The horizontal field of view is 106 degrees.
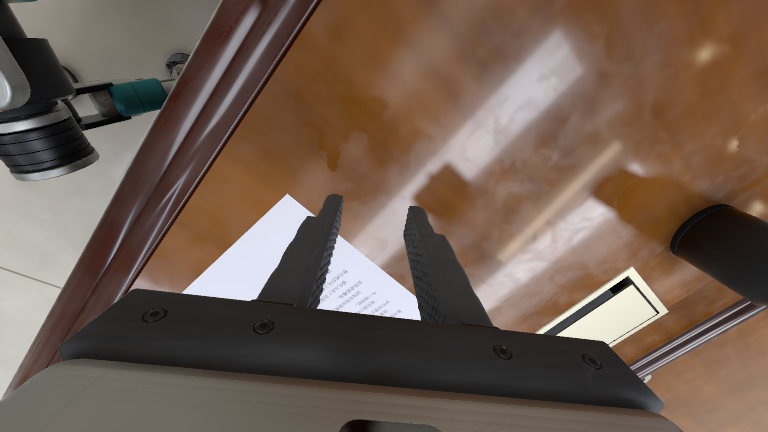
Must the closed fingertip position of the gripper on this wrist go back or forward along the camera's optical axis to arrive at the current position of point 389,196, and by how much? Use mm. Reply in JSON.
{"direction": "forward", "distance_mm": 53}

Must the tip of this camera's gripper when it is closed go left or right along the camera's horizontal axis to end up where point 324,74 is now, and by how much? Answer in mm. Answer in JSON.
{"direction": "left", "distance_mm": 35}

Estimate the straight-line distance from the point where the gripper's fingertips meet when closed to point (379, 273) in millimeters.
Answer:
115

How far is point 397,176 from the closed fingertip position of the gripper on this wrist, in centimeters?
5.9

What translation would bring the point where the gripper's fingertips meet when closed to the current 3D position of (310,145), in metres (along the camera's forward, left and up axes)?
(0.020, 0.051, 0.055)

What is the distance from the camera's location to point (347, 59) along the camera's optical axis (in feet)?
0.662

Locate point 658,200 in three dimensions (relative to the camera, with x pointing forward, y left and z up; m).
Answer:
(0.311, -0.294, 0.017)

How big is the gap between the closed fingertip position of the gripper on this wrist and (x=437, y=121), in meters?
0.094

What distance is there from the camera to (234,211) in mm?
247

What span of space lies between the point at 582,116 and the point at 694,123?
11.9cm

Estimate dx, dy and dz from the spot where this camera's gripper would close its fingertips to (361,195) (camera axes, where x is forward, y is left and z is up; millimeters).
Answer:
(49, 13, 18)

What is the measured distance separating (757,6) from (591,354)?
1.109 feet

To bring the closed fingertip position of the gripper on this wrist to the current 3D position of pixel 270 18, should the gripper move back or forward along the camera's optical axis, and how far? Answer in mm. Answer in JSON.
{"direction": "back", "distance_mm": 24}

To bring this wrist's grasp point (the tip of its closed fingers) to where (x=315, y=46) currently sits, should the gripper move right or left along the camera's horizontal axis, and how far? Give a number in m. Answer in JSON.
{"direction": "left", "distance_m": 0.039}

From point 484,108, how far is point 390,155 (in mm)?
84

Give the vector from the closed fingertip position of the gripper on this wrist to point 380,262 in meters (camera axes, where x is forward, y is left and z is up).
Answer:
(0.091, -0.003, -0.048)

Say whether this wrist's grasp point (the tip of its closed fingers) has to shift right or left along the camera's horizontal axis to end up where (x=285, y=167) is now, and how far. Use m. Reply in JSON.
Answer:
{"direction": "left", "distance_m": 0.072}

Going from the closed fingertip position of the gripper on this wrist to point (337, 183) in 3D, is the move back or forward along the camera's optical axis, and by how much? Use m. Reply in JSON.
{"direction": "forward", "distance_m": 0.040}

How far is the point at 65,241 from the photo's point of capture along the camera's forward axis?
105.0cm

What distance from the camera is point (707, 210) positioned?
0.323 meters
